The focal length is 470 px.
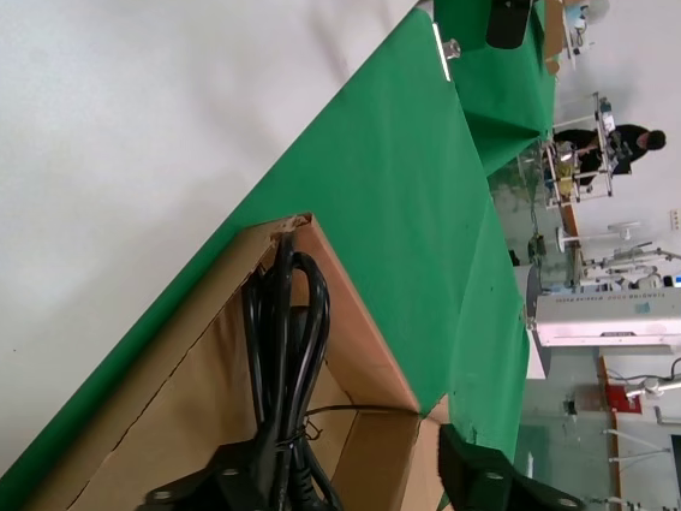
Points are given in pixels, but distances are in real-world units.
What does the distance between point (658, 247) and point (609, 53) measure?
2220mm

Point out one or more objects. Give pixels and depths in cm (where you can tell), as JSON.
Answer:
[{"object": "cardboard floor", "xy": [175, 411], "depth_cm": 22.4}, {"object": "cord", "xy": [287, 328]}]

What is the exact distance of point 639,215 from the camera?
16.419ft

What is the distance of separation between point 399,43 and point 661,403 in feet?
22.329

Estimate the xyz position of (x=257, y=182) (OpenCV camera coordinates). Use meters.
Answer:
(-0.050, -0.044, 0.284)

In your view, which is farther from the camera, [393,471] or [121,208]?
[393,471]

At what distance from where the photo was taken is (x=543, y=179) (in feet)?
15.805

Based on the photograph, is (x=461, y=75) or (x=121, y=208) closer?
(x=121, y=208)

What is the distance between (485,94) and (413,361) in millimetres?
961

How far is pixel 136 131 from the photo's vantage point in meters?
0.215

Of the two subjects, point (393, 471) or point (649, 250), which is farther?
point (649, 250)

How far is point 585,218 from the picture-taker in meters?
5.223

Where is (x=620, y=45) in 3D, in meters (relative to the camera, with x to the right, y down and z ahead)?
(2.465, -1.852, 4.157)

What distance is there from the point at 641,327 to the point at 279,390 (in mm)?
2952

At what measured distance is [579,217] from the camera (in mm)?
5241

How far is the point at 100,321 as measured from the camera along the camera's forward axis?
0.190 meters

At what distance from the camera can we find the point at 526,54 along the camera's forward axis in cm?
111.0

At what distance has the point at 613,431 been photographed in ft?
19.572
